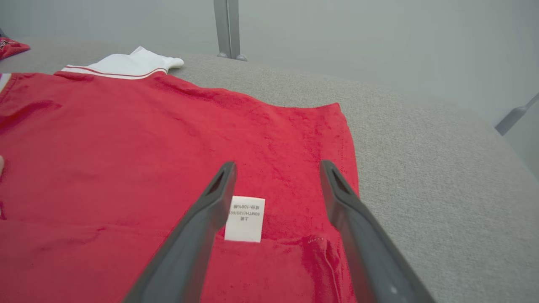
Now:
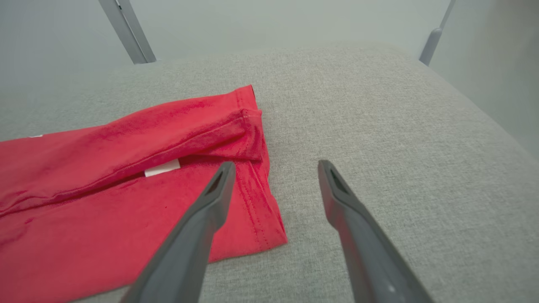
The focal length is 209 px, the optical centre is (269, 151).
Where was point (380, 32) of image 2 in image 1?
[463, 92]
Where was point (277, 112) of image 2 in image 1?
[369, 155]
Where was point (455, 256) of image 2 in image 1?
out of view
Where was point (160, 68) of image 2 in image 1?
[259, 73]
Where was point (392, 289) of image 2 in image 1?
on the gripper
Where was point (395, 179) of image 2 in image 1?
[475, 262]
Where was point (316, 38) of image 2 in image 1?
[395, 78]
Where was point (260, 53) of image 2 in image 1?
[354, 86]
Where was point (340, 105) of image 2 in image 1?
[431, 168]
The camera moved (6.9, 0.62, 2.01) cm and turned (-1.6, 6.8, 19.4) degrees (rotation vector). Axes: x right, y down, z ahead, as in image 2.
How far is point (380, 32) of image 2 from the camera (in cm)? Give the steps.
In image 1: (463, 92)
Lens distortion: too large to triangulate
Estimated depth ≈ 66.5 cm
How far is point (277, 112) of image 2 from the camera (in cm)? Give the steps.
In image 1: (369, 155)
Lens distortion: small
Without the rotation = (369, 155) rotated by (1.6, -6.8, -19.4) degrees = (336, 121)
Disparity in x = 336 − 277 = 59 px
Pixels from centre = 336 − 269 = 67 px
Depth = (focal length × move right − pixels from centre × move ahead) ÷ disparity = (209 × 6.9 − 67 × 2.01) ÷ 59 = (1442.1 − 134.67) ÷ 59 = 1307.43 ÷ 59 = 22.2 cm
